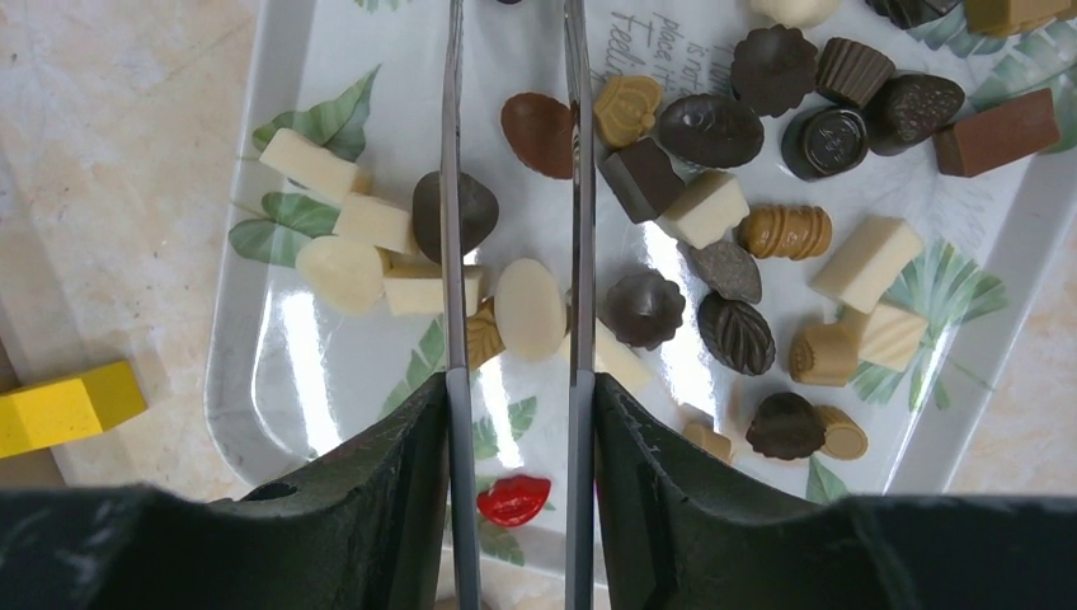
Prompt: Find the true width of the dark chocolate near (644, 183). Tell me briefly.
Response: Roughly 23 mm.

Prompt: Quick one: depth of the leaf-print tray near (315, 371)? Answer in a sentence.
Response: It's roughly 235 mm from the lens.

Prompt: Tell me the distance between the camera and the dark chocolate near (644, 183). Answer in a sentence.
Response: The dark chocolate near (644, 183) sits about 190 mm away.

